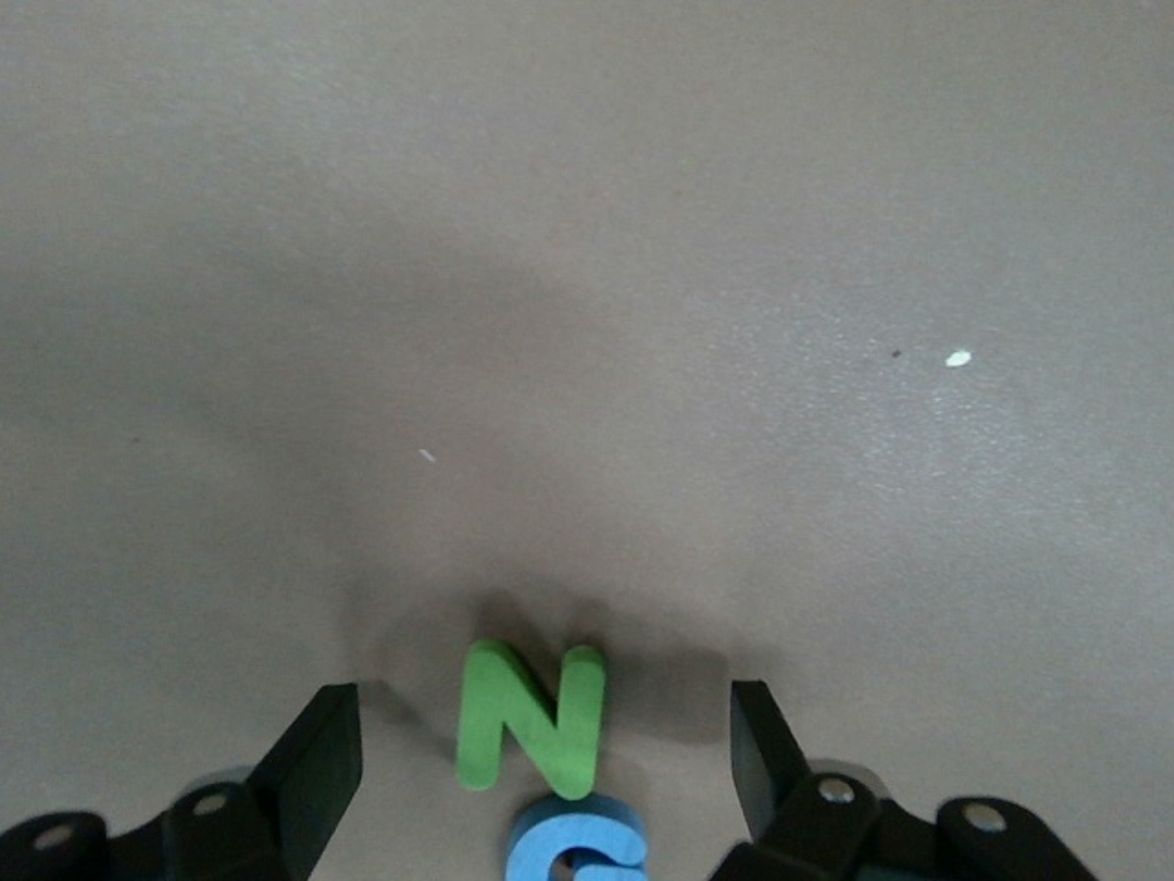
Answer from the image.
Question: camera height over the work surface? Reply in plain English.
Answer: The camera is at 15cm.

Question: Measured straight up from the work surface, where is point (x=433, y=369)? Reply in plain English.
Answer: Its height is 0cm.

